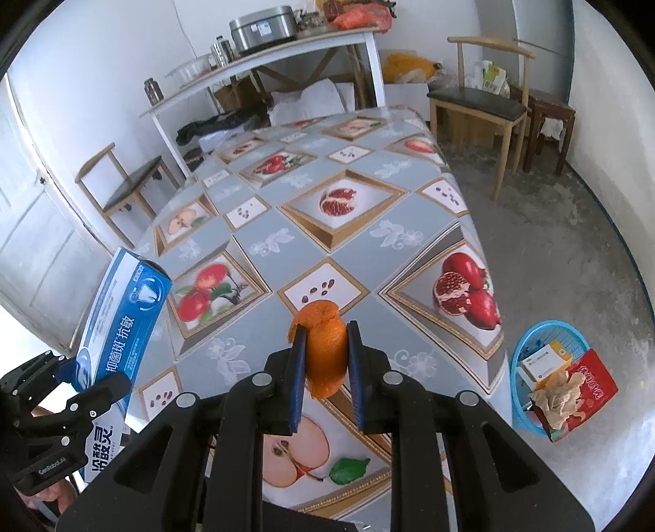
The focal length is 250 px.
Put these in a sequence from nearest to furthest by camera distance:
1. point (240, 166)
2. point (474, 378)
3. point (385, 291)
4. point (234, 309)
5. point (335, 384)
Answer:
point (335, 384) → point (474, 378) → point (385, 291) → point (234, 309) → point (240, 166)

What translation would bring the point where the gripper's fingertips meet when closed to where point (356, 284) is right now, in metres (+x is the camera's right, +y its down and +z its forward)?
(0.029, -0.024, 0.109)

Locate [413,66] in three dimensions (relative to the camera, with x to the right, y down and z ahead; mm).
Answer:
(636, -1467, 1285)

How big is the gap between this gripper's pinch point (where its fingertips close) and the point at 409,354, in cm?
8.7

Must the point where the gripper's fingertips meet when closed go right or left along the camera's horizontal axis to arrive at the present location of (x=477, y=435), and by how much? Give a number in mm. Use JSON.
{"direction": "right", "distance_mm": 40}

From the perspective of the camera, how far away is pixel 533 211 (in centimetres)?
81.7

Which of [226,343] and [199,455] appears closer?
[199,455]

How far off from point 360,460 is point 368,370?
11.7 cm

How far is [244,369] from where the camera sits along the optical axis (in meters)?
0.209

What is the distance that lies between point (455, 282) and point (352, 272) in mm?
101

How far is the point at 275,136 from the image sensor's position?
0.586 metres

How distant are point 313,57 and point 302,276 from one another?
210.9 centimetres

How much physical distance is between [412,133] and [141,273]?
48.9 cm

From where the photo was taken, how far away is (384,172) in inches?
13.66

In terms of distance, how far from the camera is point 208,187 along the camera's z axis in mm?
476

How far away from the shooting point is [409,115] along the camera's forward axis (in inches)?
19.66

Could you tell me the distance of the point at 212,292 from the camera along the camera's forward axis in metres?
0.278

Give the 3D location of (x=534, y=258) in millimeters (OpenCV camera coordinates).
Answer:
(770, -45, 691)

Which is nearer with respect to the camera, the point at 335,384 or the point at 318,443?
the point at 335,384

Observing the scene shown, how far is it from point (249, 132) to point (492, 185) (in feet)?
3.548

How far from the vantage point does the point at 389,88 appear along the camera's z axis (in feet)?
4.319

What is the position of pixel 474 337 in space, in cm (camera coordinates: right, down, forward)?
(12.0, 5.4, 17.2)

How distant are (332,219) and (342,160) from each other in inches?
6.29

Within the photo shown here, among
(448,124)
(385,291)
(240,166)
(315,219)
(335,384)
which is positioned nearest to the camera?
(335,384)

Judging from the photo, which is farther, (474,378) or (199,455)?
(474,378)

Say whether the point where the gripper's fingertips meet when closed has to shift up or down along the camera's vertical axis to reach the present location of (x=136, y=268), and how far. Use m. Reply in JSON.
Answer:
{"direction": "up", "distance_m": 0.038}

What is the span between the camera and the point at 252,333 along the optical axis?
0.231 m
